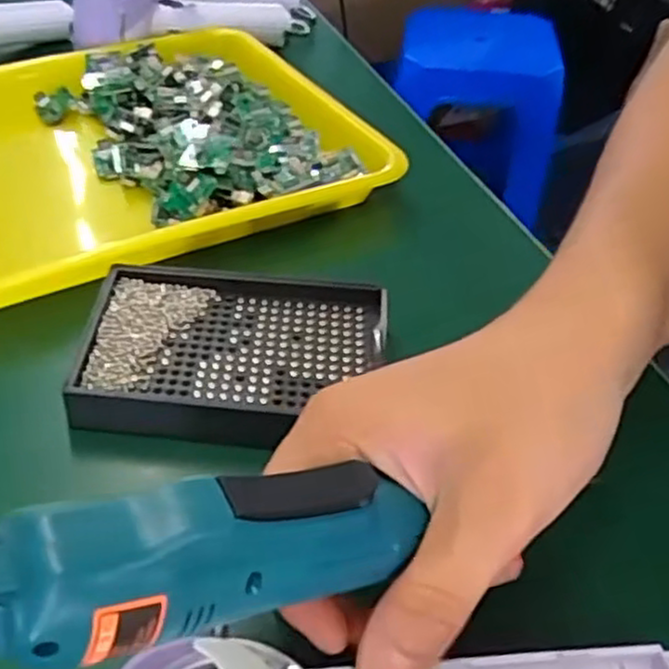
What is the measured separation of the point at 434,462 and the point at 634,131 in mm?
182

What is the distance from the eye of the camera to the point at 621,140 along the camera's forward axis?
0.312 m

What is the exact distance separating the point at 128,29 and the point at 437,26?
3.084 ft

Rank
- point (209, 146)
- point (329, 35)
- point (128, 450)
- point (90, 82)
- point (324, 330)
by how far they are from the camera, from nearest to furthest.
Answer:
point (128, 450) → point (324, 330) → point (209, 146) → point (90, 82) → point (329, 35)

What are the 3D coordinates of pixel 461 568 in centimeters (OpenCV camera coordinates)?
(3.3, 6.4, 20.1)

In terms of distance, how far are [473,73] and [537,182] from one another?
27.8 cm

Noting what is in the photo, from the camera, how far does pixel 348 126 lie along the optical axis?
0.471 metres

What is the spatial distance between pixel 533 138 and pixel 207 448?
1.172 meters

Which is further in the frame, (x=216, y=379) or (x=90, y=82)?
(x=90, y=82)

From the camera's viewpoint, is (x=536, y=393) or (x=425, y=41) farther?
(x=425, y=41)

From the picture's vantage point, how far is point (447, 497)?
0.673 feet

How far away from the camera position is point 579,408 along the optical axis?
0.711ft

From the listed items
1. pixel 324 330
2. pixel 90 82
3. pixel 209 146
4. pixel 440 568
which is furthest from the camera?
pixel 90 82

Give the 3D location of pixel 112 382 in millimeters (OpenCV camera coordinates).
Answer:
(-99, 22, 304)

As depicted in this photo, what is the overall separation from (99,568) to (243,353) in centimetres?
18.9

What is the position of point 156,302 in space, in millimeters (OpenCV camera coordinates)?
(-89, -15, 343)

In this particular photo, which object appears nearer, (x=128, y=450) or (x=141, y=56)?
(x=128, y=450)

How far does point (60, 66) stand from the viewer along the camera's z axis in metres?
0.501

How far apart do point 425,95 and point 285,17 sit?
64.9cm

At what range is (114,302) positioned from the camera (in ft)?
1.107

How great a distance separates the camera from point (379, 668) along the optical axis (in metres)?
0.200

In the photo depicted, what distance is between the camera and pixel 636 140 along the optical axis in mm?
311

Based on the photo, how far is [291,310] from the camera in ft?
1.160
